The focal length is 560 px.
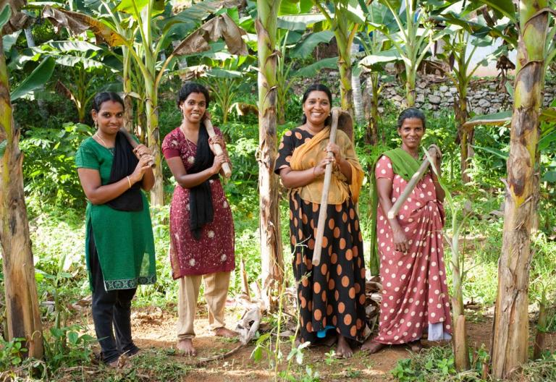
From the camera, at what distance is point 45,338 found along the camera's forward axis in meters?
3.47

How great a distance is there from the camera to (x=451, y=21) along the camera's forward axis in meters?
4.50

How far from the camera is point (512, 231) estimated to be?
9.20 feet

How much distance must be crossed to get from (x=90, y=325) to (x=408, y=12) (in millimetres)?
4794

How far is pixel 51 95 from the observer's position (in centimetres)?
909

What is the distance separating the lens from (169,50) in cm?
1242

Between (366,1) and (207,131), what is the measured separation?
3875mm

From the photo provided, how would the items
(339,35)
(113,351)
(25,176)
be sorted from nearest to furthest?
(113,351) < (339,35) < (25,176)

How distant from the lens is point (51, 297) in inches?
196

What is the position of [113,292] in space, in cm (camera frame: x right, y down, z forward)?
(-97, 60, 331)

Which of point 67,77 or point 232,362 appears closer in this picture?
point 232,362

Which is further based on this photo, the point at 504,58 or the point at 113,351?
the point at 504,58

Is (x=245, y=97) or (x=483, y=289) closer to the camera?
(x=483, y=289)

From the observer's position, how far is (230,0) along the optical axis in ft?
21.8

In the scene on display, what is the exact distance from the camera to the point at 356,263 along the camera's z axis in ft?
12.1

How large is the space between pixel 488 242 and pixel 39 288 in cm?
442

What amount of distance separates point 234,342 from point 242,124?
22.1 ft

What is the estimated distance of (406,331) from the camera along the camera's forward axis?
3.53m

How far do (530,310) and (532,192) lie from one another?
1.93 metres

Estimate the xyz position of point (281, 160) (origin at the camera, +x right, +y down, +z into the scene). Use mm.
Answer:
(26, -198, 3613)

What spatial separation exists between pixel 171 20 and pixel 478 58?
30.9 ft

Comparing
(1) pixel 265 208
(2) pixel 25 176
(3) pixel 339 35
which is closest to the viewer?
(1) pixel 265 208

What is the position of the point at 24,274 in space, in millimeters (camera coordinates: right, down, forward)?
(-1402, 463, 3117)
